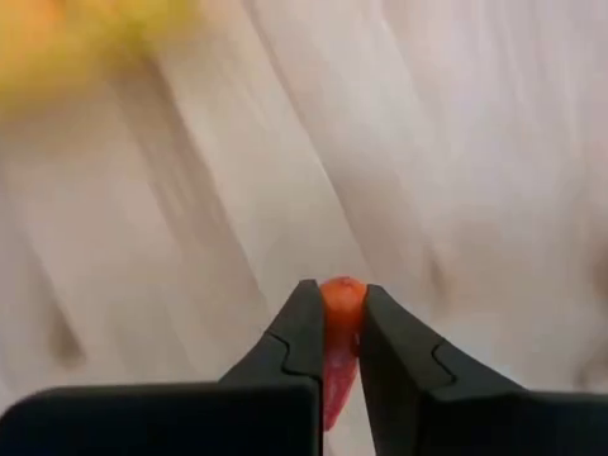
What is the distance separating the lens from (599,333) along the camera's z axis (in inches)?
6.56

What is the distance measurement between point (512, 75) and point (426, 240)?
74mm

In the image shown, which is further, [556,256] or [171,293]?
[171,293]

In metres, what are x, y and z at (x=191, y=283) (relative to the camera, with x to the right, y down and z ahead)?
(-0.051, 0.025, 0.188)

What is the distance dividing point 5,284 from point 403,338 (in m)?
0.208

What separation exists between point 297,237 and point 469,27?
0.111m

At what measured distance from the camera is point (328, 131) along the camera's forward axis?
17.4cm

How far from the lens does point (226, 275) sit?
0.609ft

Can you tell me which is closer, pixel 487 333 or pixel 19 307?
pixel 487 333

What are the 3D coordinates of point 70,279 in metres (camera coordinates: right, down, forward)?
(-0.112, 0.025, 0.196)

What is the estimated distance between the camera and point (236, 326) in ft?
0.615

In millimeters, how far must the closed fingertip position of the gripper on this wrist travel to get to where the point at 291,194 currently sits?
79

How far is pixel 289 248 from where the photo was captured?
0.593 ft

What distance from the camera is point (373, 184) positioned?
173 millimetres

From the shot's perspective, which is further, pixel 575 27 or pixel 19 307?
pixel 19 307

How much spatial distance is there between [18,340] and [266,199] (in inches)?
5.70

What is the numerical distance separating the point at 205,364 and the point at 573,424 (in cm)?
17.7

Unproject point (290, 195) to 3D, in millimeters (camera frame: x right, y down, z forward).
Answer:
(-6, -14, 178)

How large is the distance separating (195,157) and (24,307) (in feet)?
0.377

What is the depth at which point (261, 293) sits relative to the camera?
18.4cm

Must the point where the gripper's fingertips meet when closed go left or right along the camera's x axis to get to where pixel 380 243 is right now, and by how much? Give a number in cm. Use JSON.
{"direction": "right", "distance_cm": 2.1}

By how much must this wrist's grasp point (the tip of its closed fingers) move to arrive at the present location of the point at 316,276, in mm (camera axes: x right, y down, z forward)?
(-7, 2, 71)

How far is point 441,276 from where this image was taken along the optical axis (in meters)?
0.173

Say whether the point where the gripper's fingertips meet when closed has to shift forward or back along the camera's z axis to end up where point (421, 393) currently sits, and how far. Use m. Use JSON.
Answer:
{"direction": "back", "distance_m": 0.049}

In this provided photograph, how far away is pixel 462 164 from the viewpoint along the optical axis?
0.550 ft
